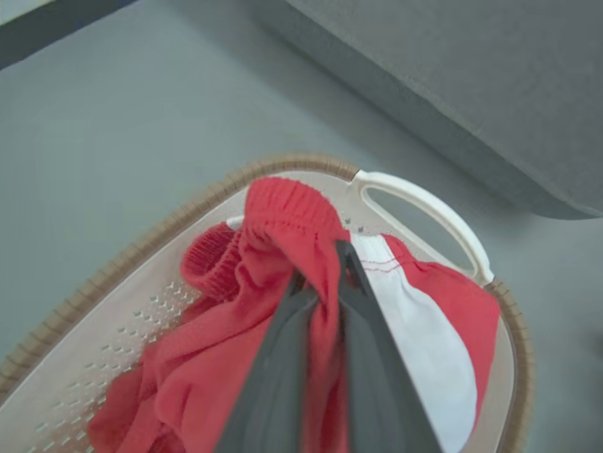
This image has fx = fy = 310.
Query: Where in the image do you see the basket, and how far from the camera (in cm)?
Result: column 425, row 201, 18.5 cm
